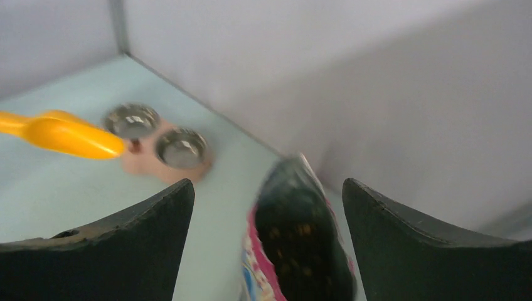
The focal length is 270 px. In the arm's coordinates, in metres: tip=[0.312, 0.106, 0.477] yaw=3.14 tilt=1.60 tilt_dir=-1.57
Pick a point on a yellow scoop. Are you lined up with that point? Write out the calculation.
Yellow scoop: pixel (54, 131)
Going straight down, the gripper lands: below the image
Offset right in the image ≈ -0.258 m
Offset up in the image ≈ 0.181 m
Image right, in the arm's axes = (cos(yaw), sin(yaw)) = (cos(3.14), sin(3.14)) = (-1.000, 0.002)
Image up, in the arm's axes = (-sin(yaw), cos(yaw)) = (-0.002, -1.000)
Move = offset right × image right + offset up × image up = -0.258 × (-1.000, 0.002) + 0.181 × (-0.002, -1.000) = (0.258, -0.182) m
Target = tip + move = (0.312, 0.106) + (0.258, -0.182) = (0.570, -0.076) m
Length of the move = √(0.258² + (-0.182)²) = 0.316 m
Lined up (within 0.02 m)? 0.316 ≥ 0.02, so no
